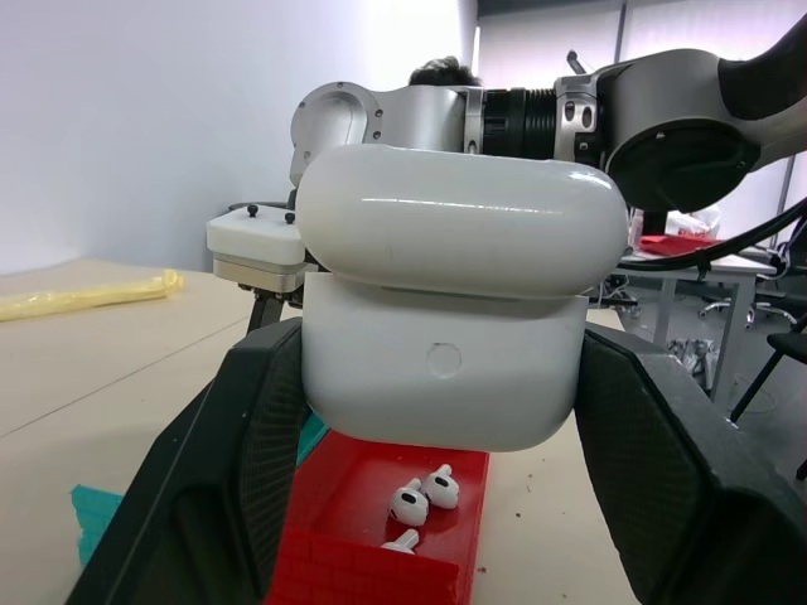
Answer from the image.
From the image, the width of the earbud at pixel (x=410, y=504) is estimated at 1.8 cm.
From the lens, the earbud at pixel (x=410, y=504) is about 23.6 cm away.
